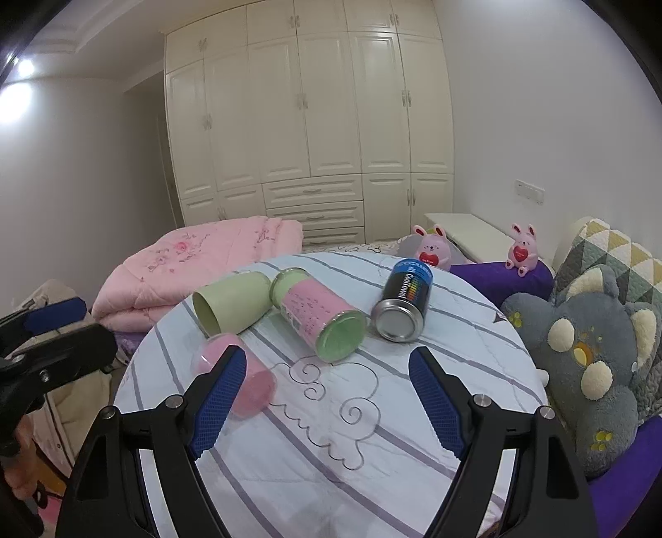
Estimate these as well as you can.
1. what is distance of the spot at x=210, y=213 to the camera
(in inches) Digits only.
78.0
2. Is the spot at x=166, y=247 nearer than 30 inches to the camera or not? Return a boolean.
False
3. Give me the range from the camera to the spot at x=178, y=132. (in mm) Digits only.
1608
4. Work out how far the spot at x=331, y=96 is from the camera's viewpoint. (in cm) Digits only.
153.1
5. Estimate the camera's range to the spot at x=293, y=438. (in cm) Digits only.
19.7
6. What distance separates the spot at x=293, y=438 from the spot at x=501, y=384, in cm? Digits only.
21.7
